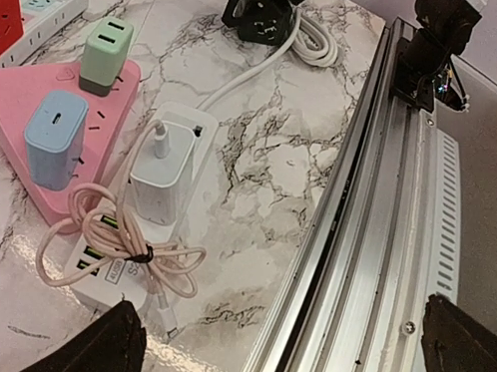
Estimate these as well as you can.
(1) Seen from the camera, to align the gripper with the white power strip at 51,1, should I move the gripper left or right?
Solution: left
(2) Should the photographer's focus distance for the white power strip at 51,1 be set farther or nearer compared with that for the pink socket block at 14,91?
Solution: farther
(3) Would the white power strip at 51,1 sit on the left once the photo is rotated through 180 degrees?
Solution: no
